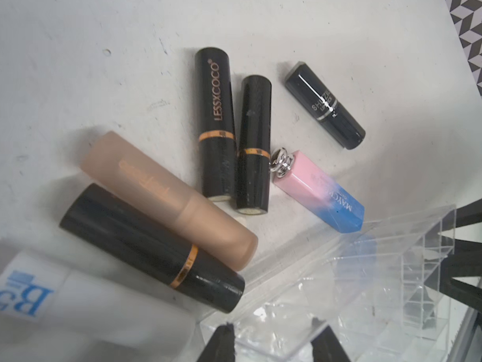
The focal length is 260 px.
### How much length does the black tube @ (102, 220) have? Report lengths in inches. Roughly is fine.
3 inches

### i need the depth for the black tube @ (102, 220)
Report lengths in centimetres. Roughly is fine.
11 centimetres

